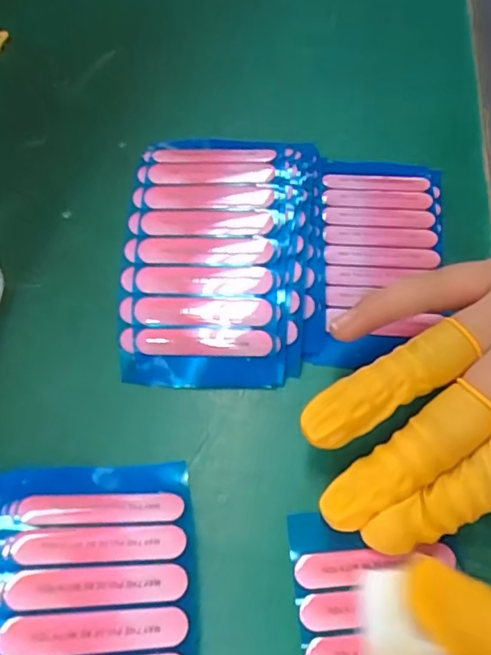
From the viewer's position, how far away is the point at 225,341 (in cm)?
19.4

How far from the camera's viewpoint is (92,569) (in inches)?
6.07

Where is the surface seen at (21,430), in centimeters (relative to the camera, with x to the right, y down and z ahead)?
(-8.6, 3.9, 19.7)

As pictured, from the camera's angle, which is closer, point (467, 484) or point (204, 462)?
point (467, 484)

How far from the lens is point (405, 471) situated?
160mm

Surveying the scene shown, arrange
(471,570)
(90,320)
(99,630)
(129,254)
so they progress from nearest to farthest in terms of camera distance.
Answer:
(99,630)
(471,570)
(129,254)
(90,320)

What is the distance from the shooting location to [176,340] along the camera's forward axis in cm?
19.5

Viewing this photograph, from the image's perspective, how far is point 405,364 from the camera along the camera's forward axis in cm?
16.5

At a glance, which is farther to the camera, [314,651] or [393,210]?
[393,210]

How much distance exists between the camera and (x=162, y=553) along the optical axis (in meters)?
0.162

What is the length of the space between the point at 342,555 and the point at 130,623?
0.069m

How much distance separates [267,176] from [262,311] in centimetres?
5.6

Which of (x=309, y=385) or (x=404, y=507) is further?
(x=309, y=385)

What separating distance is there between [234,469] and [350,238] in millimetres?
116

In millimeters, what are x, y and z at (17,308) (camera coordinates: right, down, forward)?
(-101, -8, 229)

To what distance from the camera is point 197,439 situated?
19.4cm

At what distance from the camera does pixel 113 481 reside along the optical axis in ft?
0.581

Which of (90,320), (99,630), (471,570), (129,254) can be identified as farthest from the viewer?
(90,320)

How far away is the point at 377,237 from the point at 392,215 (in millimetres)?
16

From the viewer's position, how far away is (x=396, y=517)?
163mm

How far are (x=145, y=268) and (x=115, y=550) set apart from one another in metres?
0.099

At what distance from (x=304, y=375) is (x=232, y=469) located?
4.7 cm

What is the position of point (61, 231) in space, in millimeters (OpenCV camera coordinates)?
(-90, -47, 252)
